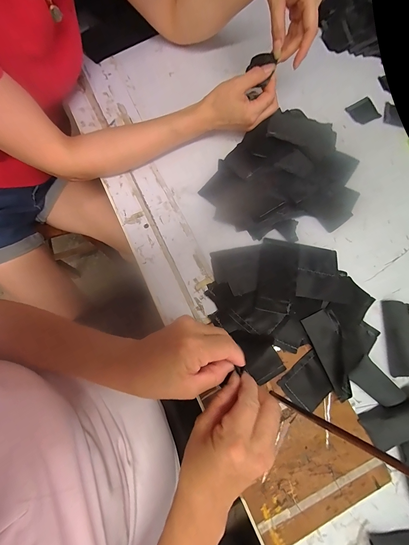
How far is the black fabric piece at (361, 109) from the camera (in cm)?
48.1
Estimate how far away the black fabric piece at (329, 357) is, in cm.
34.5
